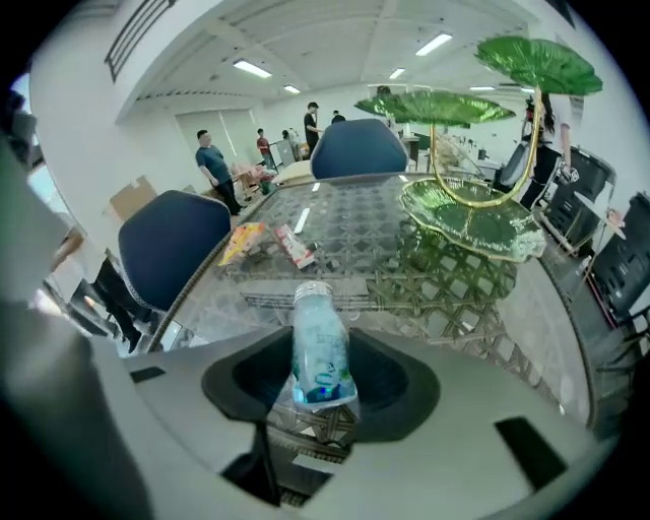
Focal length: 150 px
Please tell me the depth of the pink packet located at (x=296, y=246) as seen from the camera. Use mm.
Looks like 232 mm.

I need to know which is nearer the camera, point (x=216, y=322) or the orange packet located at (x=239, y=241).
Point (x=216, y=322) sits closer.

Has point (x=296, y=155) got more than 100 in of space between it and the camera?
yep

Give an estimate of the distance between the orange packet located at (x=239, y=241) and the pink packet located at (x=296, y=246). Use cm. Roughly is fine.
About 11 cm, straight-line.

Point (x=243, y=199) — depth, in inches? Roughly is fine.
Approximately 141 in.

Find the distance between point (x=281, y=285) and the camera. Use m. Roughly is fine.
Approximately 0.21 m.

